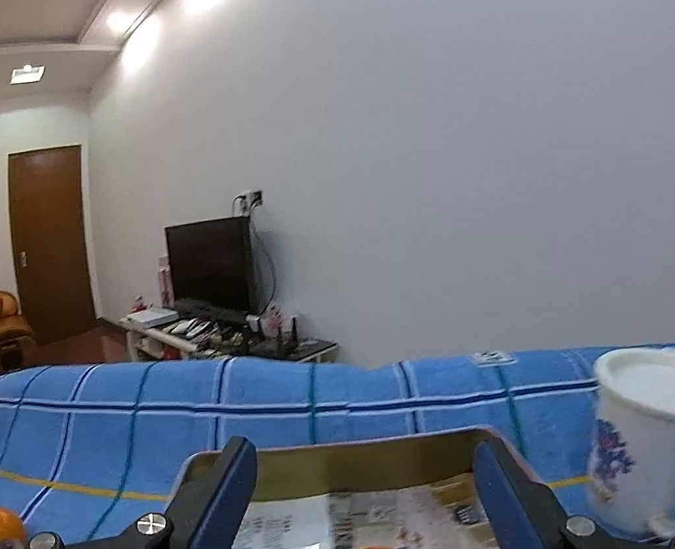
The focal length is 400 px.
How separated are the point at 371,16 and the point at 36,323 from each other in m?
4.12

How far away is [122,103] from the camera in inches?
115.39

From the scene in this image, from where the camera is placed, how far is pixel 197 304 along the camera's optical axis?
6.795 ft

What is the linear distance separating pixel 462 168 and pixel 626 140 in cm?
51.0

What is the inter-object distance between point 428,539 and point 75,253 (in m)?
4.60

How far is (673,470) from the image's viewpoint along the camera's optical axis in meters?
0.14

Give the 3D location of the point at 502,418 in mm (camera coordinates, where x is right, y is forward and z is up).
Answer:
(124, 270, -105)

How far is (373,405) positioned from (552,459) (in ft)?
0.47

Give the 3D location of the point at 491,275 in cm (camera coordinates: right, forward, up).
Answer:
(46.5, 116.2, 0.7)

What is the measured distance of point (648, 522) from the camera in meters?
0.15

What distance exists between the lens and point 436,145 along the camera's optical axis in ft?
4.03

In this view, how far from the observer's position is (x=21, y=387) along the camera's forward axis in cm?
32.0

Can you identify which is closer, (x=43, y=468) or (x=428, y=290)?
(x=43, y=468)

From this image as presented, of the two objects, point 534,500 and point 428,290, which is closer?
point 534,500

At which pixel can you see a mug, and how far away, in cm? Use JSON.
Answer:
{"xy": [654, 445], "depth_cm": 15.0}

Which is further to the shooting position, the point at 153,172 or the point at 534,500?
the point at 153,172

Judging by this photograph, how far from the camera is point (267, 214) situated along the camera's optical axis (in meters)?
1.80

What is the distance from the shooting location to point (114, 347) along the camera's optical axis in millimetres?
3250
